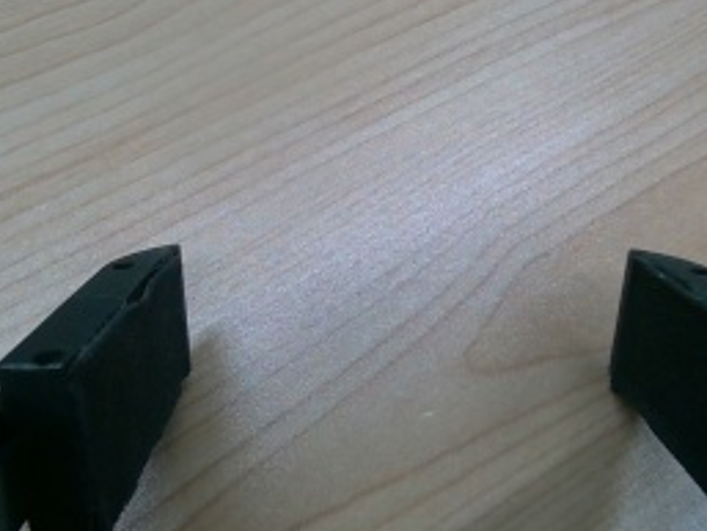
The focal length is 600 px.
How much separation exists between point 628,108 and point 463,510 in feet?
0.309

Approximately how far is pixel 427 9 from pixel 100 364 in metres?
0.120

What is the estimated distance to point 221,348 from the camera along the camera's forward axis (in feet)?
0.347

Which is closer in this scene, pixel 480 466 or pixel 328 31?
pixel 480 466

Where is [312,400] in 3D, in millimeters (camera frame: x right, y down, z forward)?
(-7, 23, 102)

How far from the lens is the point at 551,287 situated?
11.3cm

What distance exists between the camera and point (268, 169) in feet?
0.407

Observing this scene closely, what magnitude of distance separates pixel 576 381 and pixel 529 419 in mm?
11

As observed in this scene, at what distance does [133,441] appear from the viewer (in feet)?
0.239

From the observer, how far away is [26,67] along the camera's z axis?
0.136 meters

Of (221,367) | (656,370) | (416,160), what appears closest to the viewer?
(656,370)

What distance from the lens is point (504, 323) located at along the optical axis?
0.109 meters

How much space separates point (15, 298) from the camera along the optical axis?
0.109 m

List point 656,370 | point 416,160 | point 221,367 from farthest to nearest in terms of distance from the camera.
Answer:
1. point 416,160
2. point 221,367
3. point 656,370

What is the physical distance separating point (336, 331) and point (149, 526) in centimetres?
4.3

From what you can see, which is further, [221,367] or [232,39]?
[232,39]

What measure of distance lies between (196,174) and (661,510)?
0.338 ft

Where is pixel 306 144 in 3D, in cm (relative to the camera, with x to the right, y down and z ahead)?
(-1.0, -2.6, 12.7)

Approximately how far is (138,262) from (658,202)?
10.1 cm

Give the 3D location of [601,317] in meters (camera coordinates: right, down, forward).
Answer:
(0.045, 0.010, 0.110)

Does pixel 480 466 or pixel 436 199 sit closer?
pixel 480 466

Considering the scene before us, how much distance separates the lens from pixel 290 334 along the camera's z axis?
10.7cm

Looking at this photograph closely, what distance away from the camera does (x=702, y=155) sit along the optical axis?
12.8 centimetres
